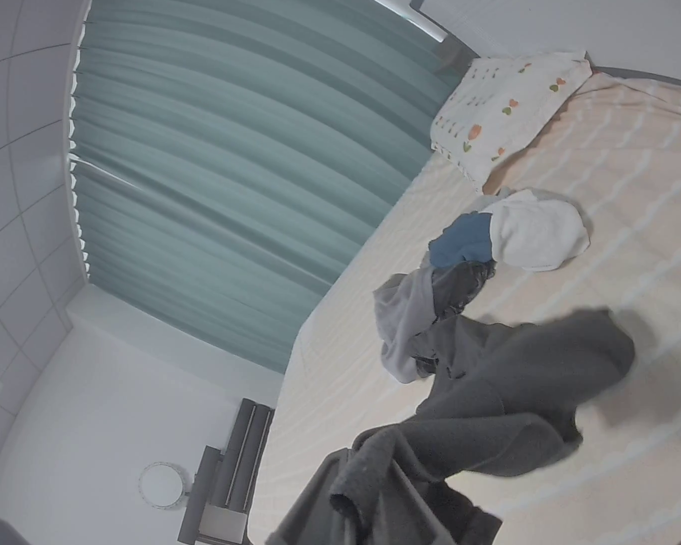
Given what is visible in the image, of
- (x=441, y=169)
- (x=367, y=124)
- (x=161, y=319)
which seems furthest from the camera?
(x=161, y=319)

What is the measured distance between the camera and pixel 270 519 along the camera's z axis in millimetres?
742

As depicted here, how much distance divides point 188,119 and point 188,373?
2444 mm

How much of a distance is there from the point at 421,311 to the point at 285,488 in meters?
0.883

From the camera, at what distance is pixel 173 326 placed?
2724 millimetres

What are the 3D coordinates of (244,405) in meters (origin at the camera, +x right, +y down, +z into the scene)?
(-1.103, 1.463, 2.590)

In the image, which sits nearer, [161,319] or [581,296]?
[581,296]

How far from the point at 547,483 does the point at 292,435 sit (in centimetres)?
104.7

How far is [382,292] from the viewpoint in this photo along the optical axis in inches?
21.73

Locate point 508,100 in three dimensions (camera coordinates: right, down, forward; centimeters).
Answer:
(38.8, -42.6, 50.1)

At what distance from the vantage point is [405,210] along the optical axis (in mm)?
1097

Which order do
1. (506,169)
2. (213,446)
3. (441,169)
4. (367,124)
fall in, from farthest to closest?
(213,446) > (367,124) > (441,169) > (506,169)

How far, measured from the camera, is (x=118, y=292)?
8.218 feet

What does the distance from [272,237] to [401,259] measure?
1236 millimetres

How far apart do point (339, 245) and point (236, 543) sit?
3063 millimetres

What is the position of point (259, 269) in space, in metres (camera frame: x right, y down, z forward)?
(-0.654, -0.036, 2.068)

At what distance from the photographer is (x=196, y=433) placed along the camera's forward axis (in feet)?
7.565

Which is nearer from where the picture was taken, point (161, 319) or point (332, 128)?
point (332, 128)

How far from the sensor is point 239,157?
1.544 meters

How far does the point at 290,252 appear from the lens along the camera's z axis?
1.945 metres

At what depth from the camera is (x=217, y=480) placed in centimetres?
187.9

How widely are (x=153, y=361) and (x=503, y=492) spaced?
10.716 feet

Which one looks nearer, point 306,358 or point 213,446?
point 306,358
